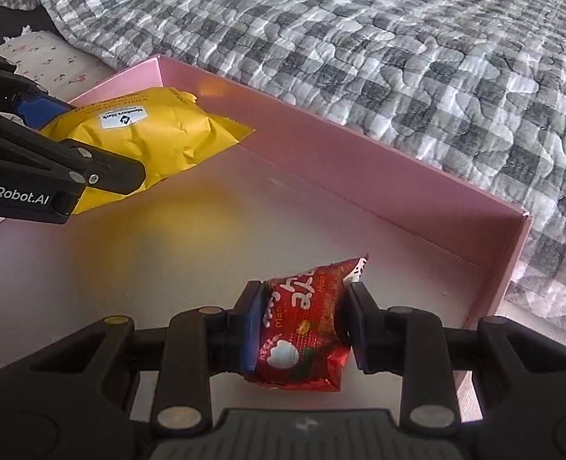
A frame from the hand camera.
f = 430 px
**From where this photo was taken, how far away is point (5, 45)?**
41.2 cm

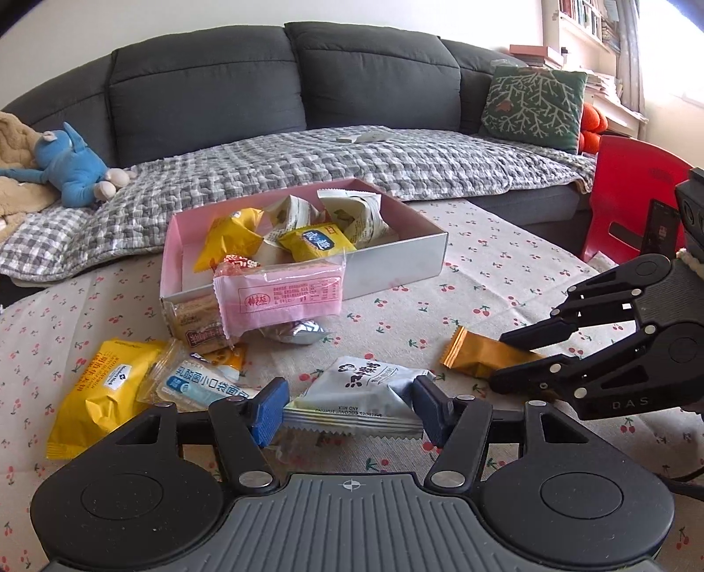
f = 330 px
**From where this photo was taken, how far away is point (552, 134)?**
81.8 cm

